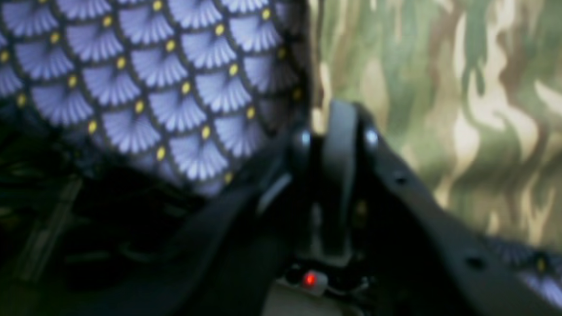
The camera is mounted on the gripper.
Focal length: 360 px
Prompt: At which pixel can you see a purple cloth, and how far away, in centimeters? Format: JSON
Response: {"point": [127, 28], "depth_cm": 21.5}

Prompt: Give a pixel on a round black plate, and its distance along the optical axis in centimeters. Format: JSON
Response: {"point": null, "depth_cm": null}

